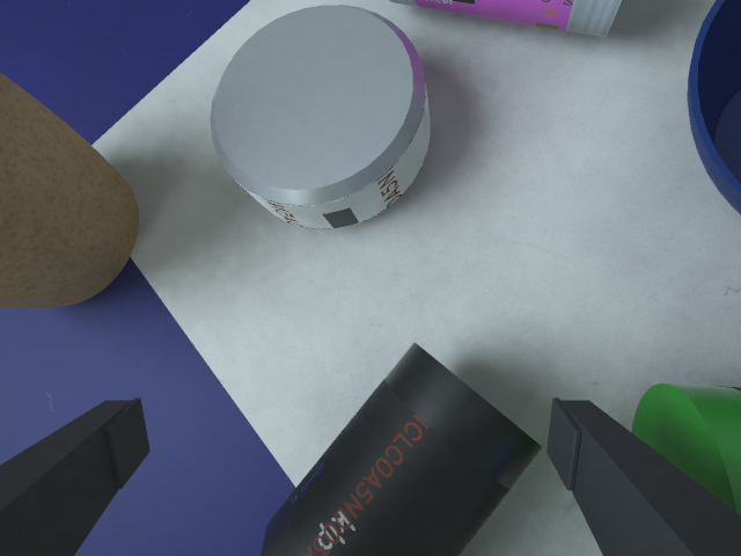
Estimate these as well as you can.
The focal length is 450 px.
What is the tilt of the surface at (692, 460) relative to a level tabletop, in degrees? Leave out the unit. 90
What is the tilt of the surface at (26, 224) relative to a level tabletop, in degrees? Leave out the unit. 87
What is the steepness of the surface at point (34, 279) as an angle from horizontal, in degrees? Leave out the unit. 83
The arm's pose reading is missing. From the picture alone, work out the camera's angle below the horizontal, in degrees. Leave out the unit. 73
